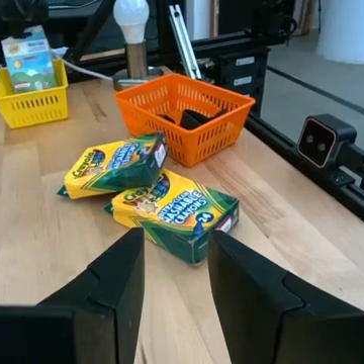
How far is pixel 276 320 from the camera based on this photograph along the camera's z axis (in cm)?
6.4

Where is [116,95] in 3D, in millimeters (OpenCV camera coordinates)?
(-88, -115, 430)

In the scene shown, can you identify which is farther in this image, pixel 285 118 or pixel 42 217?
pixel 285 118

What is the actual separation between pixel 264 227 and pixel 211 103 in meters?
0.204

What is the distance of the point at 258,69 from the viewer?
768mm

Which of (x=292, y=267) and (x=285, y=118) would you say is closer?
(x=292, y=267)

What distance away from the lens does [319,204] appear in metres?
0.339

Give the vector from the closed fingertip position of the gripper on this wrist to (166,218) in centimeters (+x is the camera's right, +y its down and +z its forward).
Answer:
(-1.2, 1.2, 18.0)

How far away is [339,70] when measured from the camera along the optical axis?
2732 millimetres

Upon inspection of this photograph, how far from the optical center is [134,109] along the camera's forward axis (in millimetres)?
407

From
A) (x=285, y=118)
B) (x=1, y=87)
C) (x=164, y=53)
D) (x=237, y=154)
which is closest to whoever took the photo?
(x=237, y=154)

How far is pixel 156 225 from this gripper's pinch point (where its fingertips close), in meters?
0.176

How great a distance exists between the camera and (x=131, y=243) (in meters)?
0.091

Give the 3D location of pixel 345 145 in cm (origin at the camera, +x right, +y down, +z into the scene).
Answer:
(16.4, -3.6, 35.3)

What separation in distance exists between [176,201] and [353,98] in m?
2.322

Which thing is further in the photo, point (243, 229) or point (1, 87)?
point (1, 87)

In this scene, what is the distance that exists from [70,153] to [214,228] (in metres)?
0.242

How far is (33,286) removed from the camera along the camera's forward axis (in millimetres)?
253

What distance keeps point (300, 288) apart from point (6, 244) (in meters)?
0.295

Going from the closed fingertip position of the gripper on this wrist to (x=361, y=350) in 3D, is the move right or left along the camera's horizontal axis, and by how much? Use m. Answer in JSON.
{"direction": "right", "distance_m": 0.026}

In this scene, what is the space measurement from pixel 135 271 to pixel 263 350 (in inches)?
1.24

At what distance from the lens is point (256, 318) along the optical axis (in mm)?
72

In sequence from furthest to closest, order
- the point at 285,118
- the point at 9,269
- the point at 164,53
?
1. the point at 285,118
2. the point at 164,53
3. the point at 9,269

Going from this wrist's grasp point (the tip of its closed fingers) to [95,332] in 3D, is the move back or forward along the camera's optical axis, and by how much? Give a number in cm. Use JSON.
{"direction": "back", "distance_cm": 6.7}

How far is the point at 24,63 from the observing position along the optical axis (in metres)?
0.496

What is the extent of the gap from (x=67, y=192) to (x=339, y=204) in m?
0.277

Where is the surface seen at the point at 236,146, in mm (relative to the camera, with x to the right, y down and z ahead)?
(67, -44, 426)
